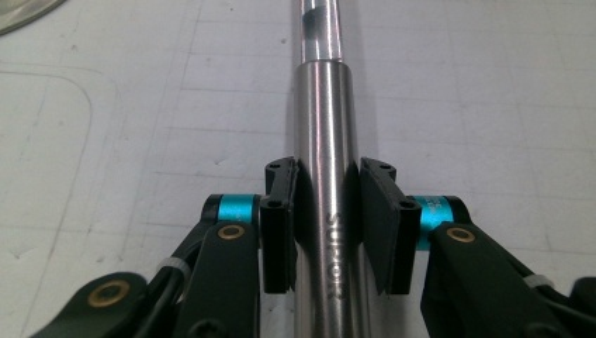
1. Is pixel [336, 323] farther from the camera than pixel [505, 59]? (Y/N)
N
2. Tell me how far into the scene pixel [392, 266] sits, measured from the camera. (Unit: cm)
6.9
3. Estimate depth: pixel [572, 245]. (Unit: cm)
10.5
4. For this image, determine the depth of pixel [477, 95]. (Unit: cm)
12.9
5. I need to know if pixel [117, 204] is closer than 20 cm to the camera. (Y/N)
Y
6. Measure pixel [477, 95] to pixel [572, 245], straight line. (Unit: cm)
6.6
7. Determine the distance from pixel [336, 323] to pixel [392, 266]. (Unit: cm)
2.0
